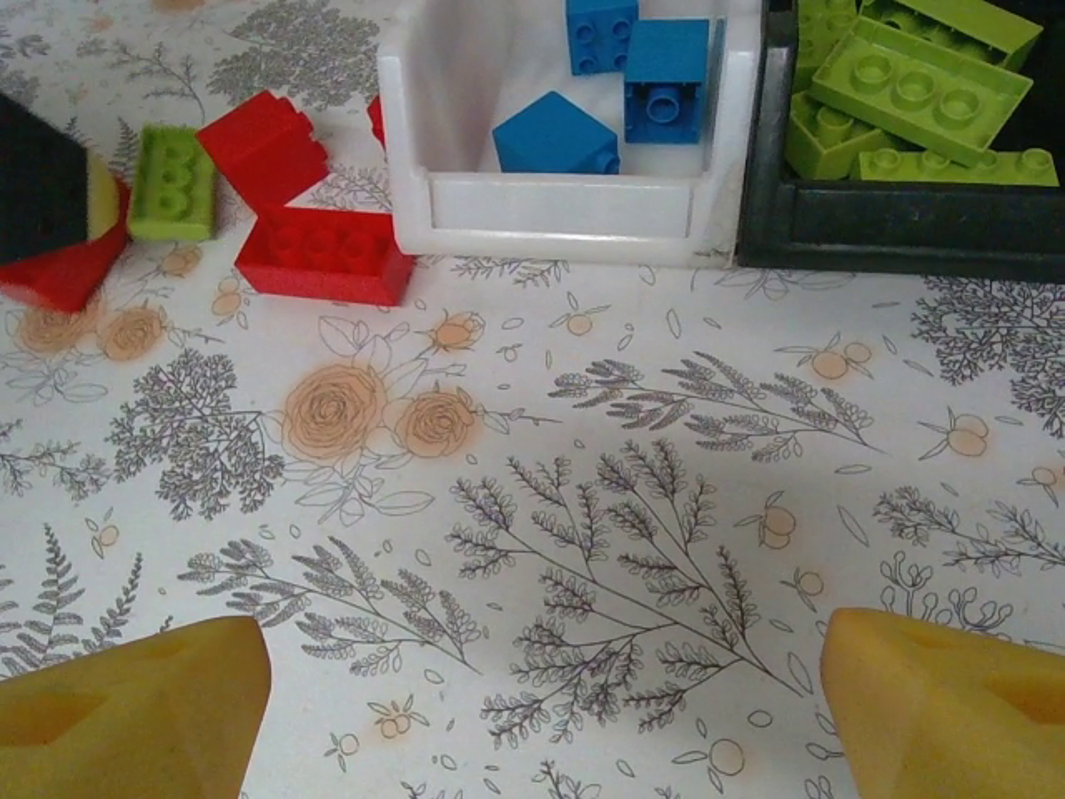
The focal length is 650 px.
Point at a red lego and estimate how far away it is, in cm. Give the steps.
Position in the image: (317, 253)
Edge pixels: (245, 244), (414, 263)
Apparent size = sqrt((414 - 245)**2 + (263 - 244)**2) = 170 px
Actual size ~ 6.8 cm
Distance = focal length * actual size / apparent size = 650 * 6.8 / 170 = 26.0 cm
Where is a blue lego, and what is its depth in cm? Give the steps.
Position in the image: (549, 137)
Edge pixels: (493, 131), (614, 134)
Apparent size = sqrt((614 - 493)**2 + (134 - 131)**2) = 121 px
Actual size ~ 4.7 cm
Distance = focal length * actual size / apparent size = 650 * 4.7 / 121 = 25.2 cm
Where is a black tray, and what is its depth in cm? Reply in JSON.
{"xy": [916, 228], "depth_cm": 20.2}
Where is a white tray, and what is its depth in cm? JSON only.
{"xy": [460, 62], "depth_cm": 25.8}
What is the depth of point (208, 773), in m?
0.079
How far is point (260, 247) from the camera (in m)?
0.257
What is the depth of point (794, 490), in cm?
20.7
